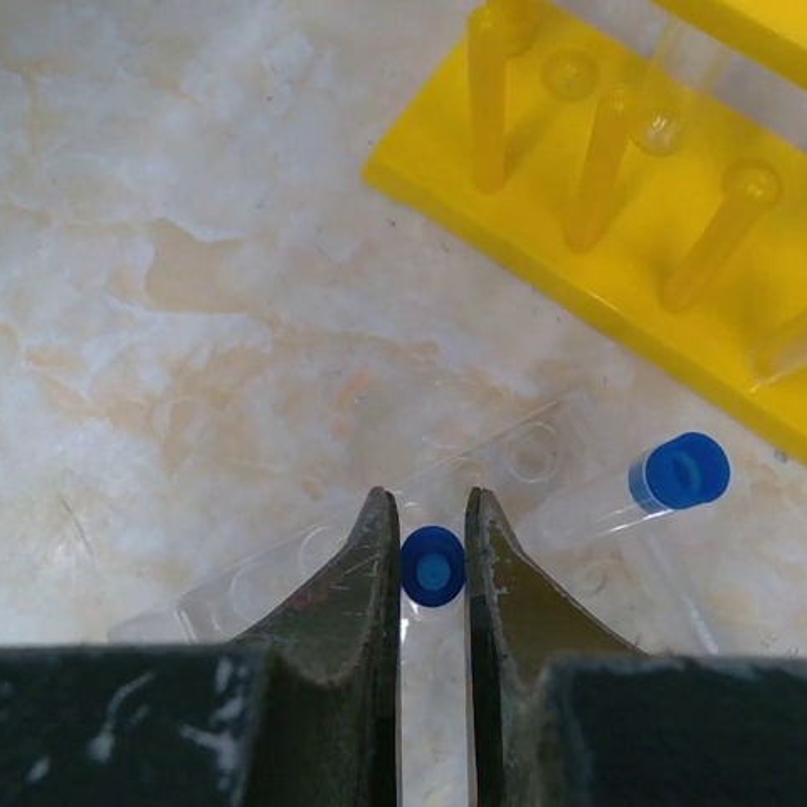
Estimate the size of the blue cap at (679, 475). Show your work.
Real size: about 1.5 cm
Edge pixels: (648, 491), (724, 454)
Size in pixels = sqrt((724 - 648)^2 + (491 - 454)^2) = 85 px
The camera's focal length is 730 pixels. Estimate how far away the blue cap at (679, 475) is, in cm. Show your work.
Distance = focal length * real size / size in pixels = 730 * 1.5 / 85 = 12.9 cm
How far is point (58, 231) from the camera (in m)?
0.23
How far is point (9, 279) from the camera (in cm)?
23.0
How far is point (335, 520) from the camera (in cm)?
21.3
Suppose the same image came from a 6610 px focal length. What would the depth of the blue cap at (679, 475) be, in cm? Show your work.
Distance = focal length * real size / size in pixels = 6610 * 1.5 / 85 = 116.6 cm
